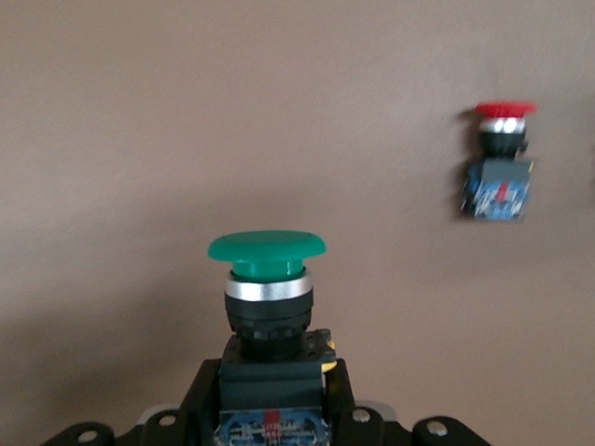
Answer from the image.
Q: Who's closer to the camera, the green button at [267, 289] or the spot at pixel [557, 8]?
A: The green button at [267, 289].
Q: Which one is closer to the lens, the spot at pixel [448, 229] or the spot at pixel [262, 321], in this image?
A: The spot at pixel [262, 321].
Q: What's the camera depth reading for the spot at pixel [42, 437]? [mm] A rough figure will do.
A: 340 mm.
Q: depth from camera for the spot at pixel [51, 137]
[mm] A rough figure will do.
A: 307 mm.
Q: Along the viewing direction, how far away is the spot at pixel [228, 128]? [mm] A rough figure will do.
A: 306 mm.
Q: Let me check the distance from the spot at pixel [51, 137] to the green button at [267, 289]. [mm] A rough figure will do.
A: 252 mm.
